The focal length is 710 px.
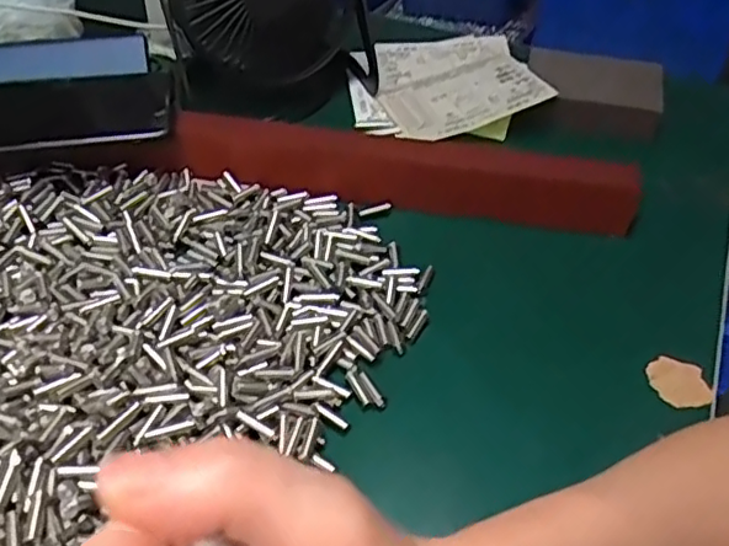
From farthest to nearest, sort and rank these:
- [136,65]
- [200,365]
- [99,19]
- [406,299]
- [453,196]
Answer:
[99,19] → [136,65] → [453,196] → [406,299] → [200,365]

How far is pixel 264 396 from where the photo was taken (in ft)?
1.09

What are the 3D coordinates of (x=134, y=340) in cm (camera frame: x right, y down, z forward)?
(-11.2, 3.3, 34.3)

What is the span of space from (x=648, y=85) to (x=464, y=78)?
129 millimetres

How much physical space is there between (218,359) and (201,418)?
0.114 ft

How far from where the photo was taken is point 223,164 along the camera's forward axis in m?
0.46

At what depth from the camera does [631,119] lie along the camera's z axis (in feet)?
1.58

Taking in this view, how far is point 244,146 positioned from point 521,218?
182 millimetres

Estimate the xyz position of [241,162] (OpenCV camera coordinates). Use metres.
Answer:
(-0.080, -0.072, 0.460)

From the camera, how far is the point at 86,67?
0.50 meters

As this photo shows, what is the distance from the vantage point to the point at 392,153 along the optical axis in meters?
0.43

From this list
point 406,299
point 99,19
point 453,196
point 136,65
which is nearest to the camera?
point 406,299

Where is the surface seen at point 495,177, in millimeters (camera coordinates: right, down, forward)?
(77, -56, 413)

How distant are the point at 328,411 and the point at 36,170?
266 millimetres

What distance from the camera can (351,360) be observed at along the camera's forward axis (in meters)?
0.35

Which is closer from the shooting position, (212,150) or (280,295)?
(280,295)

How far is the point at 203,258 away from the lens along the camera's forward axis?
402mm

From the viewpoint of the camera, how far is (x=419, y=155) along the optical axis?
0.42 metres

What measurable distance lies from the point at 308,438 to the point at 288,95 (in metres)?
0.33

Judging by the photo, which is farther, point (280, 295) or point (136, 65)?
point (136, 65)

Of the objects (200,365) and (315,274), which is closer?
(200,365)

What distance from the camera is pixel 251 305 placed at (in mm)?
371

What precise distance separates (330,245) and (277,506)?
27.2 cm
